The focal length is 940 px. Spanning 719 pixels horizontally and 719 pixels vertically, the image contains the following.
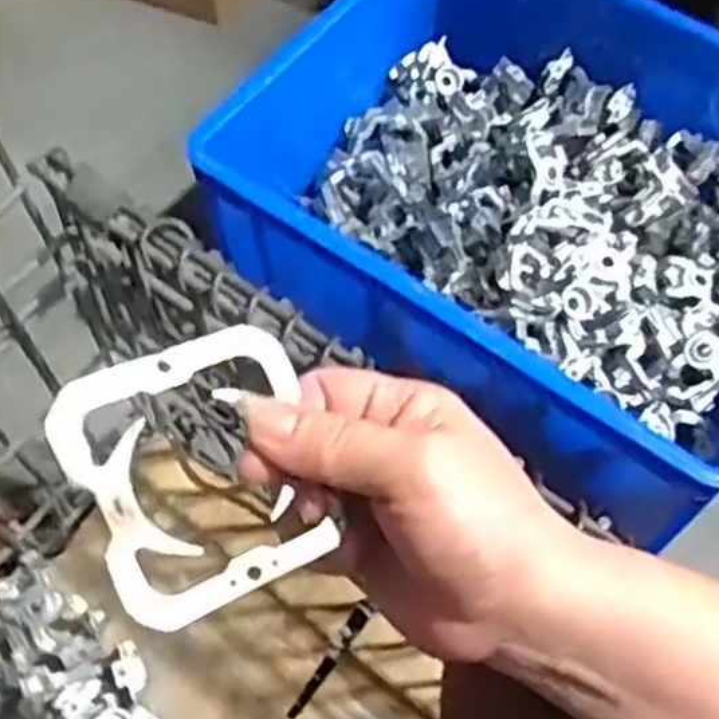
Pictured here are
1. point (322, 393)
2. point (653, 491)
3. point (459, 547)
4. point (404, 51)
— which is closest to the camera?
point (459, 547)

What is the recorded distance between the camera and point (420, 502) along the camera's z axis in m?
0.27

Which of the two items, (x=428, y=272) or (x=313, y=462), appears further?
(x=428, y=272)

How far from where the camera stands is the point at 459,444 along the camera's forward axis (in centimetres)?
28.5

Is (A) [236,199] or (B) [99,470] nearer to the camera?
(B) [99,470]

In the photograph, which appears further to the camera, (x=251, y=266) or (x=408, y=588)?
(x=251, y=266)

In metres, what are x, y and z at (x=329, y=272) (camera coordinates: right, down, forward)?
(-0.025, -0.075, 0.829)

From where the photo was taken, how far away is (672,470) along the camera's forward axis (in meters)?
0.66

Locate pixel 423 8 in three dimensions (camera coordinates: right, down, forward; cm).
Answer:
(6.8, -36.2, 97.7)

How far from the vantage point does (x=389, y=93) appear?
3.373 ft

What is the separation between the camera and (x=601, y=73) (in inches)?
40.61

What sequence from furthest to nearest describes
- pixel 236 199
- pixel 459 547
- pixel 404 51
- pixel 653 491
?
pixel 404 51 → pixel 236 199 → pixel 653 491 → pixel 459 547

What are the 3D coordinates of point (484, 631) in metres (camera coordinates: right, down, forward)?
(0.038, 0.083, 0.282)

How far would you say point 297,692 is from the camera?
2.430ft

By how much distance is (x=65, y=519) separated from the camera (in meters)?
0.81

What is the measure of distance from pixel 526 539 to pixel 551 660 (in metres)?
0.04

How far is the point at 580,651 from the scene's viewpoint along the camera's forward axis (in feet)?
0.93

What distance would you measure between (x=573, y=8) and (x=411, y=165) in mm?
250

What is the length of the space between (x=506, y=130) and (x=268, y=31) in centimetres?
45.6

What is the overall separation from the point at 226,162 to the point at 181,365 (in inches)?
22.33

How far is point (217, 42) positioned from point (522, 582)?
1107mm

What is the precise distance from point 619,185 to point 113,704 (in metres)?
0.67

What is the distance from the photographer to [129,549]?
0.27 m
